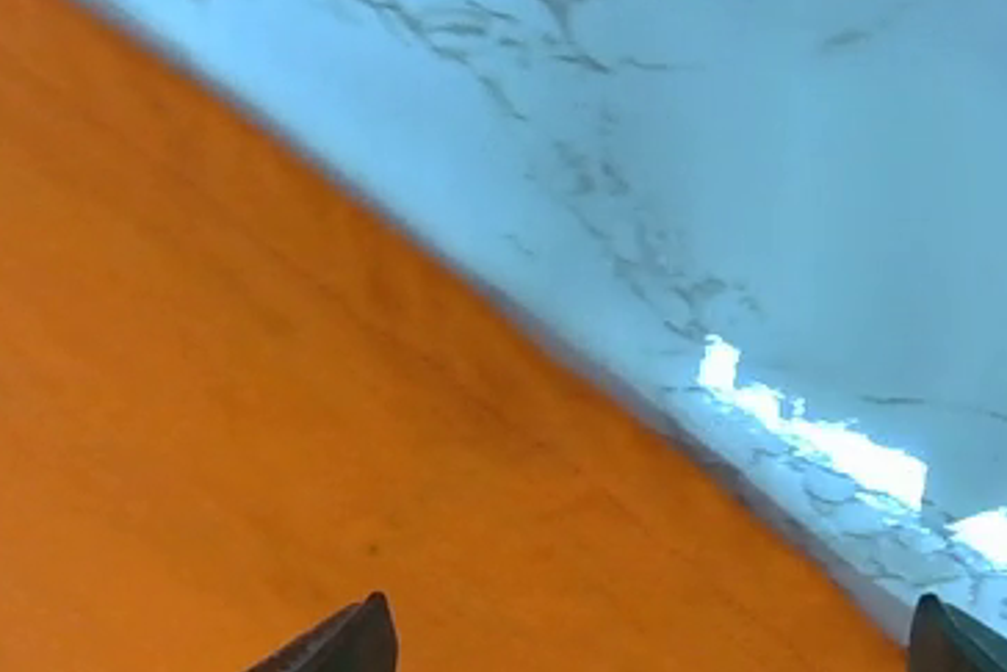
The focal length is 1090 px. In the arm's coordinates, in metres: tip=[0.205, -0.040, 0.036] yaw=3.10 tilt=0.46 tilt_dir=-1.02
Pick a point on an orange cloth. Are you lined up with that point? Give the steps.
Orange cloth: pixel (128, 402)
Spot straight below the gripper: (694, 529)
Error right in the picture ≈ -0.102 m
Error up in the picture ≈ 0.011 m
Picture right, in the arm's axes = (cos(yaw), sin(yaw)) = (cos(3.10), sin(3.10)) = (-0.999, 0.042)
Picture up, in the arm's axes = (-sin(yaw), cos(yaw)) = (-0.042, -0.999)
Move = error right · picture right + error up · picture up = -0.102 · (-0.999, 0.042) + 0.011 · (-0.042, -0.999) = (0.101, -0.015) m
Target = tip + move = (0.205, -0.040) + (0.101, -0.015) = (0.306, -0.055) m
Distance to move = √(0.101² + (-0.015)²) = 0.102 m
Lined up (within 0.02 m)? 0.102 ≥ 0.02, so no
